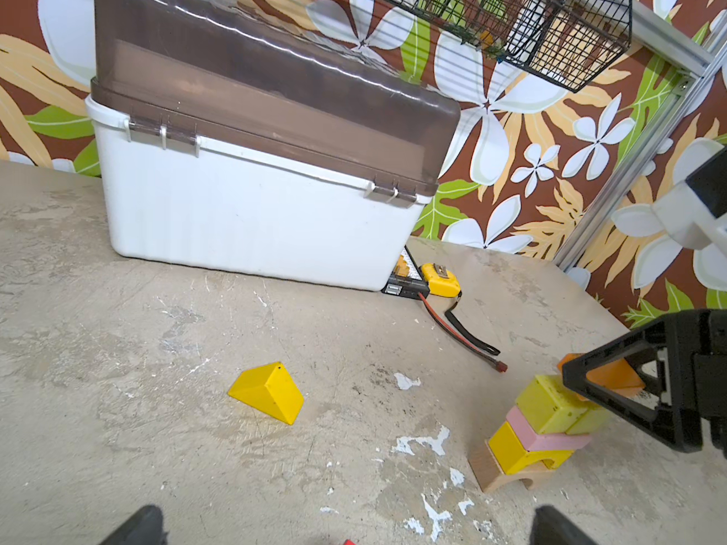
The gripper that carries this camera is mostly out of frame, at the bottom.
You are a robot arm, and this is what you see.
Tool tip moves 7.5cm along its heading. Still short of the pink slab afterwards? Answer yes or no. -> yes
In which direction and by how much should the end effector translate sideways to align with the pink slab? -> right: 15.9cm
